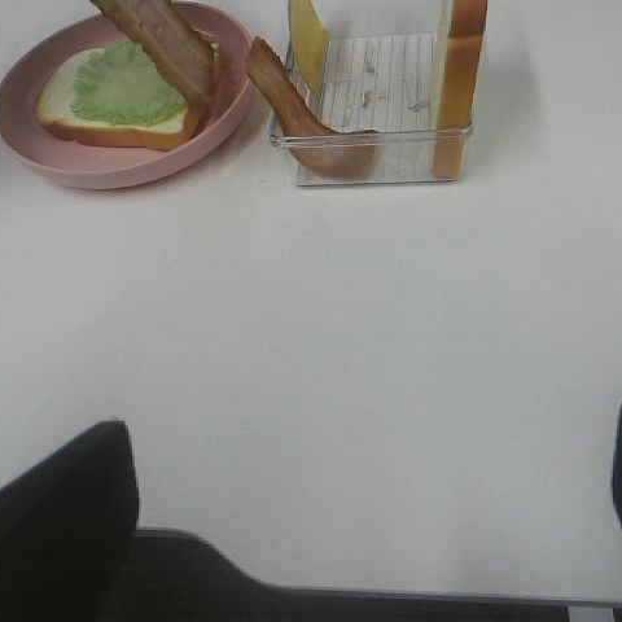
- If a vertical crop line were drawn between the bread slice at pixel <460, 38> and the bacon at pixel <180, 52>, which side, right or left, should you keep to retain the bacon at pixel <180, 52>?
= left
- To place a cup beside the bacon at pixel <180, 52> on the side away from the bread slice at pixel <460, 38>, should it go right or left of the bacon at pixel <180, 52> in the image?
= left
